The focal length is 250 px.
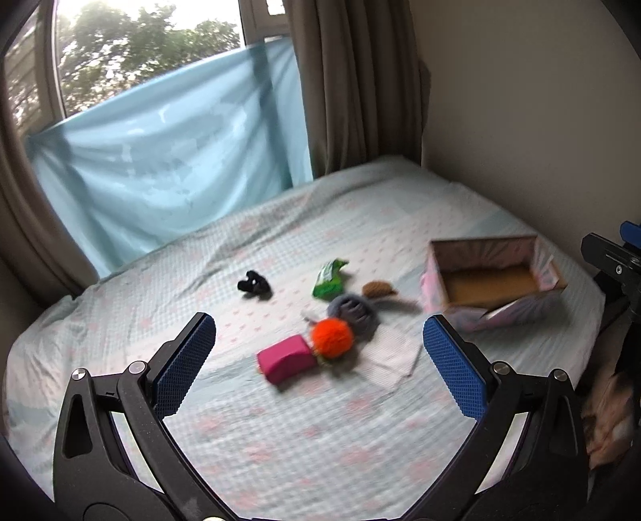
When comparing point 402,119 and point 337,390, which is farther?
point 402,119

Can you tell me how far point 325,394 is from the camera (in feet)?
1.245

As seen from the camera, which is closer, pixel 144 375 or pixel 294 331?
pixel 144 375

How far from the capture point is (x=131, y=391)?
0.052m

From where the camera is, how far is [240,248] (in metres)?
0.721

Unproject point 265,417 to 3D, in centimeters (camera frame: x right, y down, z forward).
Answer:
(-9.7, 29.5, 35.4)

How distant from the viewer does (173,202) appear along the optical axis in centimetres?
87.9

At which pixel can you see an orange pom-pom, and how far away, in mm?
(332, 338), 423 mm

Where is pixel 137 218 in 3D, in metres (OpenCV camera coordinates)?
(-0.762, -0.133, 0.813)

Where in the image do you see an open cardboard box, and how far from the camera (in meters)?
(493, 280), 0.477 meters

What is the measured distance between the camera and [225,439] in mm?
319

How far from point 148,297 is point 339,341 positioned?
60.4 cm

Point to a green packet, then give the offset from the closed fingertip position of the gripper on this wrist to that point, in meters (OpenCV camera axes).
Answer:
[330, 280], offset (0.022, 0.034, 0.421)

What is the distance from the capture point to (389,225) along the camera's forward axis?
2.378 feet

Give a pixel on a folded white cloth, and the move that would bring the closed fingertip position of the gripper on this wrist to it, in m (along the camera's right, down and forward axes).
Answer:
[394, 354], offset (0.138, 0.160, 0.286)

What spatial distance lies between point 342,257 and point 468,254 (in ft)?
1.052

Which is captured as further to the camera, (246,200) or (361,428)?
(246,200)

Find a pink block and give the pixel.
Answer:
(285,363)

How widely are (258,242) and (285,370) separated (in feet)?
1.389

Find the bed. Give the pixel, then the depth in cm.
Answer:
(281,449), 30.4 cm

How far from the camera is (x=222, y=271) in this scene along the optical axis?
66.9 cm

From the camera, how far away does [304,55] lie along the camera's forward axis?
670 millimetres

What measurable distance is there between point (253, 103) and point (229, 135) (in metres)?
0.163
